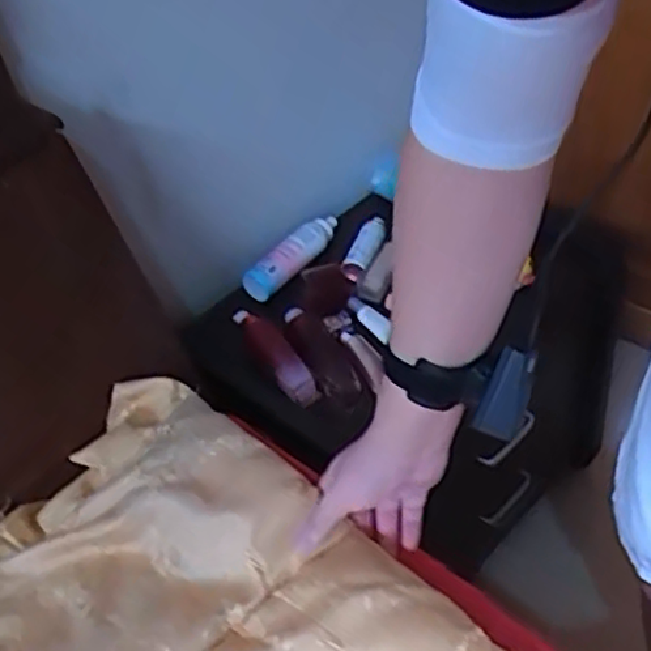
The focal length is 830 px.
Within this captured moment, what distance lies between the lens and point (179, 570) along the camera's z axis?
2.294 feet

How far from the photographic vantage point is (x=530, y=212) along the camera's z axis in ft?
1.773

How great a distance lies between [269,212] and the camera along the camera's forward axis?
107.5 cm

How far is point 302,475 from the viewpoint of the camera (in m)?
0.745

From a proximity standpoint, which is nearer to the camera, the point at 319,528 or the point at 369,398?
the point at 319,528

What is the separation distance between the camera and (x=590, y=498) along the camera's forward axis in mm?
1256

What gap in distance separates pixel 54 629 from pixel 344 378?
0.390m

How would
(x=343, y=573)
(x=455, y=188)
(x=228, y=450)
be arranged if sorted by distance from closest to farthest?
(x=455, y=188) < (x=343, y=573) < (x=228, y=450)

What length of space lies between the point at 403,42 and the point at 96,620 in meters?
0.893

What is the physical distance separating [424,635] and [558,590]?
0.664 metres

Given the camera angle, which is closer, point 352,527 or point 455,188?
point 455,188

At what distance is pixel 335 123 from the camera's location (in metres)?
1.137

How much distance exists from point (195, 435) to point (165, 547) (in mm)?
101

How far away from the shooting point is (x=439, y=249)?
0.540 meters

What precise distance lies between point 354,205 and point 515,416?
24.75 inches

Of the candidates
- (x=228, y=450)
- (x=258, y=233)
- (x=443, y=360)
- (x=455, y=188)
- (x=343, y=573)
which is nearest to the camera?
(x=455, y=188)

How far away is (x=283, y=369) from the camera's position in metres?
0.927

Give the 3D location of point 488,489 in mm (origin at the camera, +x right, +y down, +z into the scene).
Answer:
(216, 218, 1091)

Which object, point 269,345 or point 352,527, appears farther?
point 269,345

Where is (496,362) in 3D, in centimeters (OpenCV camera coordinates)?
(12.4, 2.7, 59.7)

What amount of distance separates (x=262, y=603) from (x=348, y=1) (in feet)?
2.714

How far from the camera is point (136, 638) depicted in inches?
25.74

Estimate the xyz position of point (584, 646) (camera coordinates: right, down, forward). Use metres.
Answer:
(0.363, 0.449, 1.143)
